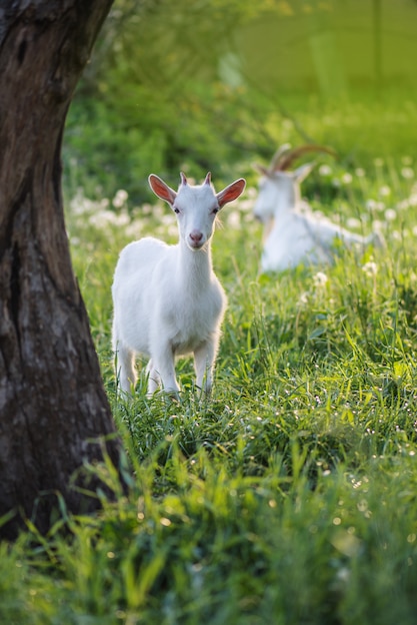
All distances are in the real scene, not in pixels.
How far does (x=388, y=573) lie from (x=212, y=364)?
13.7 ft

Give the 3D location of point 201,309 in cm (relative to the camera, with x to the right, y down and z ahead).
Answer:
(-3, -2, 939)

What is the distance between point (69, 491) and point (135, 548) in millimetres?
975

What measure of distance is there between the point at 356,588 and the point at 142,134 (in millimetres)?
19074

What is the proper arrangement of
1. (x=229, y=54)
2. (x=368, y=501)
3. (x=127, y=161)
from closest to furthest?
(x=368, y=501) < (x=127, y=161) < (x=229, y=54)

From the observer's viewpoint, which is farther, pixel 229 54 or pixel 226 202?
pixel 229 54

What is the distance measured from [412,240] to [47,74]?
7.83 m

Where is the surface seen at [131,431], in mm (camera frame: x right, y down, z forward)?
(-309, 480, 8094)

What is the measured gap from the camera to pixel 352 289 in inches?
444

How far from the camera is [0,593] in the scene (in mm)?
5668

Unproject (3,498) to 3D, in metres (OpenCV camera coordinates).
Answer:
(-0.67, 0.61, 6.61)

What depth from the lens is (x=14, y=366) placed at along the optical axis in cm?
663

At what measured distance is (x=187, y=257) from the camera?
9312 millimetres

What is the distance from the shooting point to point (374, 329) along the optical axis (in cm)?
1084

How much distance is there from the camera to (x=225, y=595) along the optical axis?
18.2 feet

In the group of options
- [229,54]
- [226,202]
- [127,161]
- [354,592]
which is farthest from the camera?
[229,54]

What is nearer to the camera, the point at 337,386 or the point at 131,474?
the point at 131,474

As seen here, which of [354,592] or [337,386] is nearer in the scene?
[354,592]

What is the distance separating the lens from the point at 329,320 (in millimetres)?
11023

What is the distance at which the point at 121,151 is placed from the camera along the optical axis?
2298 cm

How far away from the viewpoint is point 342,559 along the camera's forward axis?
5816 mm

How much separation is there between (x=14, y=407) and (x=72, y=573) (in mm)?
947

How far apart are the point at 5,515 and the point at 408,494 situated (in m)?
1.29
